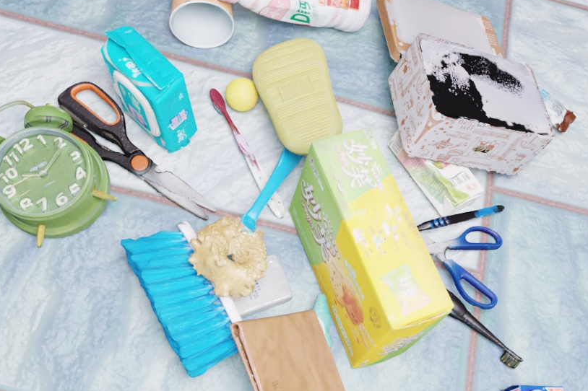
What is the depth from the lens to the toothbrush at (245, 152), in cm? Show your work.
Edges: (211, 88), (282, 217)
True size across the line of sight ~ 17.7 cm
Size in the image = sqrt((282 - 211)**2 + (217 - 88)**2) = 147 px
Focal length ~ 660 px
Distance from the camera = focal length * true size / size in the image = 660 * 17.7 / 147 = 79.5 cm
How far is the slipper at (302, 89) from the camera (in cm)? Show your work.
Edges: (265, 49), (306, 154)
True size across the line of sight ~ 13.5 cm
Size in the image = sqrt((306 - 265)**2 + (154 - 49)**2) = 113 px
Distance from the camera = focal length * true size / size in the image = 660 * 13.5 / 113 = 78.8 cm
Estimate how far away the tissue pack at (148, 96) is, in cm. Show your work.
Edges: (104, 44), (194, 134)
True size across the line of sight ~ 14.1 cm
Size in the image = sqrt((194 - 104)**2 + (134 - 44)**2) = 127 px
Distance from the camera = focal length * true size / size in the image = 660 * 14.1 / 127 = 73.3 cm
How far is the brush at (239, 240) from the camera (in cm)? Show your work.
Edges: (191, 264), (302, 156)
True size across the line of sight ~ 16.8 cm
Size in the image = sqrt((302 - 191)**2 + (264 - 156)**2) = 155 px
Distance from the camera = focal length * true size / size in the image = 660 * 16.8 / 155 = 71.5 cm
